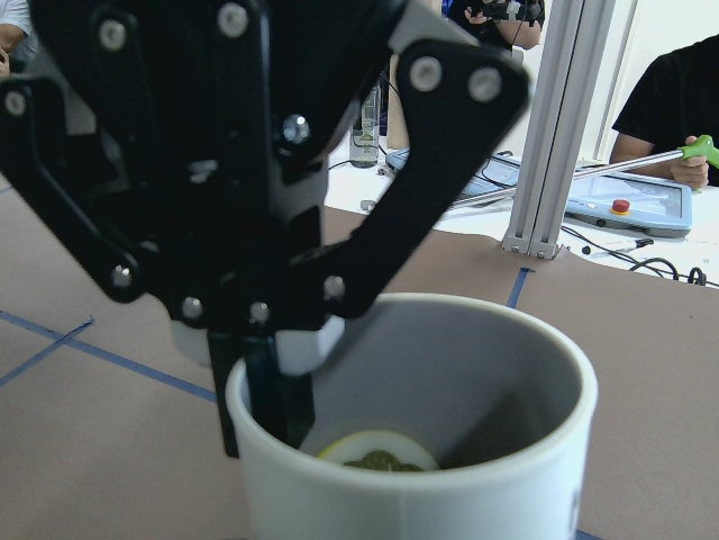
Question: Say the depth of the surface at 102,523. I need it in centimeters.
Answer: 35.4 centimeters.

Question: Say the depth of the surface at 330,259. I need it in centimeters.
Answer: 12.7 centimeters.

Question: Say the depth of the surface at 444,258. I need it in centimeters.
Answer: 67.5 centimeters.

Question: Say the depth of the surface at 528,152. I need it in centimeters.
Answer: 61.1 centimeters.

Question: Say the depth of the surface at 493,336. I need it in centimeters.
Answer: 15.6 centimeters.

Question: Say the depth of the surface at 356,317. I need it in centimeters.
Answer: 13.2 centimeters.

